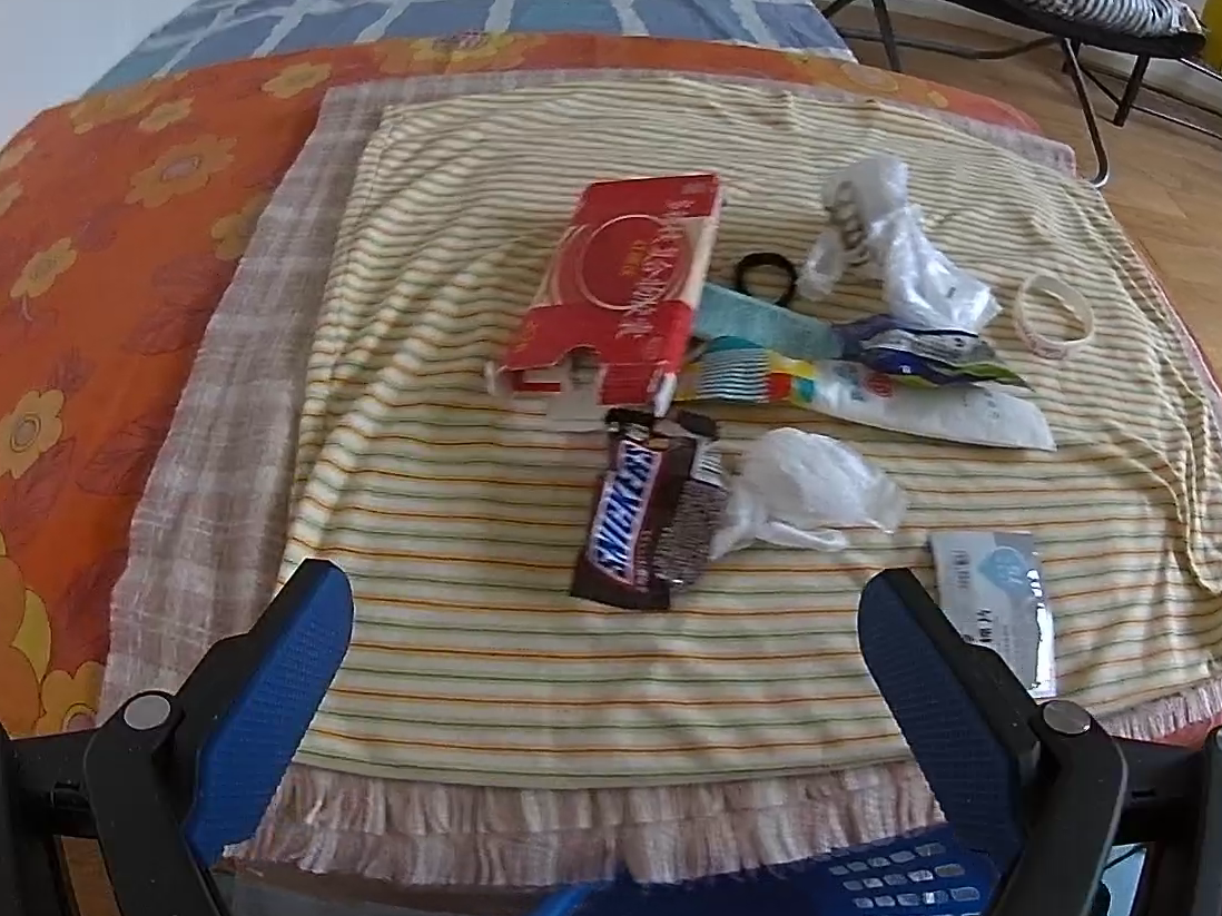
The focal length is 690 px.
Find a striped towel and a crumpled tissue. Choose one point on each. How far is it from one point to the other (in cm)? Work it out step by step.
Striped towel: at (484, 683), depth ≈ 22.8 cm
Crumpled tissue: at (801, 501), depth ≈ 24.4 cm
Gap across the image ≈ 13.3 cm
Depth gap = 24.4 - 22.8 = 1.6 cm
Total distance = √(gap across the image² + depth gap²) = √(13.3² + 1.6²) = 13.4 cm
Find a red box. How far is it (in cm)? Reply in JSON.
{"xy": [623, 284], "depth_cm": 30.7}
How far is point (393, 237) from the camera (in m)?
0.374
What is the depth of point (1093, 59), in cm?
156.2
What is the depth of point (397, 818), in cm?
19.8
